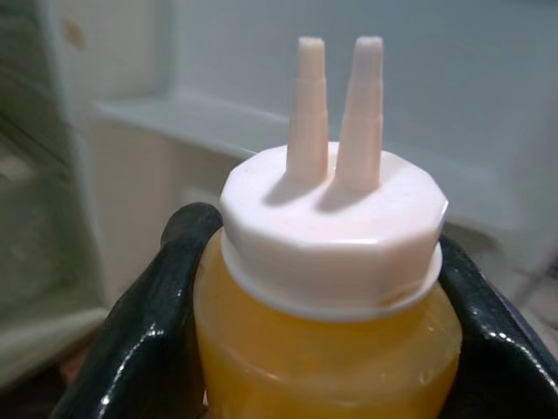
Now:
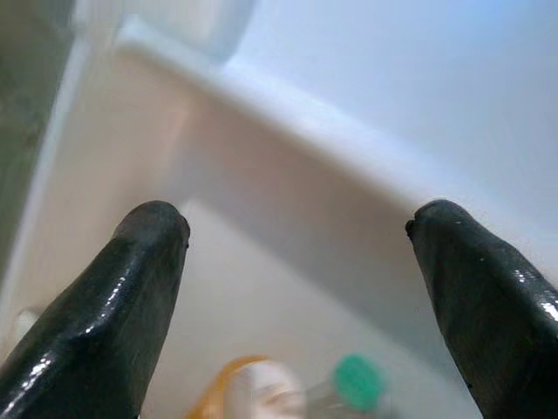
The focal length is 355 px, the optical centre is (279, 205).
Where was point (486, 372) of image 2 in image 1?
on the gripper
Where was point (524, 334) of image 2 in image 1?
on the gripper
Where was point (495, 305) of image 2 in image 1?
on the gripper
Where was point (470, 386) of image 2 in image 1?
on the gripper
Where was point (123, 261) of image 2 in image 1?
on the gripper
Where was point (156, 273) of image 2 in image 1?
on the gripper
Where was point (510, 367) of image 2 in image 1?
on the gripper
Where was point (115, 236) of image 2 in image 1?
on the gripper
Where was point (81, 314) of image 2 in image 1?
on the gripper
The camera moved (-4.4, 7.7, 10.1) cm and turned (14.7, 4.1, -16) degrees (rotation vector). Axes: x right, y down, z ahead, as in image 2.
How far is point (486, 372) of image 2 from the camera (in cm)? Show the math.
Same point in image 1: it moves with the camera, so can't triangulate
Depth by eye ~ 6.9 cm
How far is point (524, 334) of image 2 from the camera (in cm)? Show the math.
Same point in image 1: it moves with the camera, so can't triangulate
Depth by eye ~ 6.0 cm
